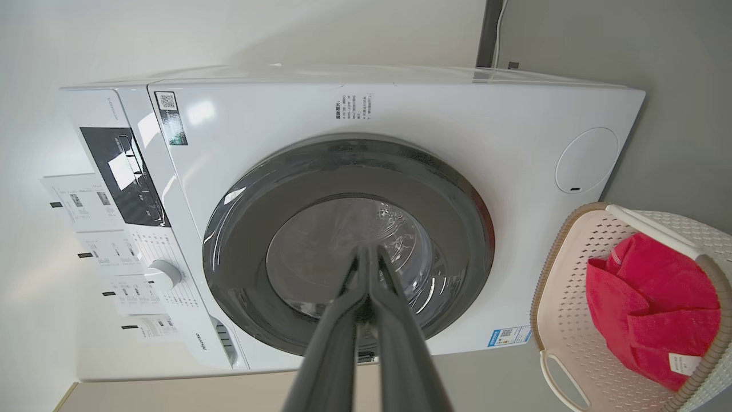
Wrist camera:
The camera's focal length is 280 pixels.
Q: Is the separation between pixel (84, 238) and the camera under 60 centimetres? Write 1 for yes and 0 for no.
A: 0
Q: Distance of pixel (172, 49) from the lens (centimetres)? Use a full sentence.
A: The range from the camera to pixel (172, 49) is 62.7 centimetres.
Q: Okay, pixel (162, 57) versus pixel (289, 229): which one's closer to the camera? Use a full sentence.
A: Of pixel (162, 57) and pixel (289, 229), nearest the camera position is pixel (289, 229).
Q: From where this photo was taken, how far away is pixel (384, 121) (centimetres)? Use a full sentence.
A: The distance from the camera to pixel (384, 121) is 37.7 centimetres.
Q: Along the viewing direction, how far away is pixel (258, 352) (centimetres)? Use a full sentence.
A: The z-distance from the camera to pixel (258, 352) is 63.0 centimetres.
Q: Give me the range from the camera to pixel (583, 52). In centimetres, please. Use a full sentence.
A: In this image, the depth of pixel (583, 52) is roughly 49.6 centimetres.
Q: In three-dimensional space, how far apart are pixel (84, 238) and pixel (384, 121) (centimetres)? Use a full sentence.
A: The distance from pixel (84, 238) to pixel (384, 121) is 89.1 centimetres.
